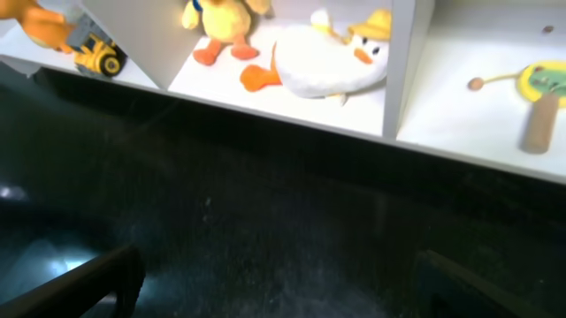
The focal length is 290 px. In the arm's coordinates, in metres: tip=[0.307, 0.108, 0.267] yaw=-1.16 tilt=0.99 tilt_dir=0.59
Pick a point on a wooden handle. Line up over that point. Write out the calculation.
Wooden handle: at (537, 137)
Spot straight below the gripper: (341, 293)
Offset right in the image ≈ 0.181 m
Offset up in the image ≈ 0.121 m
Image right, in the arm's axes = (cos(yaw), sin(yaw)) = (cos(-1.16), sin(-1.16)) = (0.399, -0.917)
Image up, in the arm's axes = (-sin(yaw), cos(yaw)) = (0.917, 0.399)
Move = offset right * image right + offset up * image up = 0.181 * (0.399, -0.917) + 0.121 * (0.917, 0.399) = (0.183, -0.118) m
New position = tip + move = (0.307, 0.108) + (0.183, -0.118) = (0.490, -0.010) m
Length of the move = sqrt(0.183^2 + (-0.118)^2) = 0.218 m
Lined up before moving (within 0.02 m)? 0.218 >= 0.02, so no
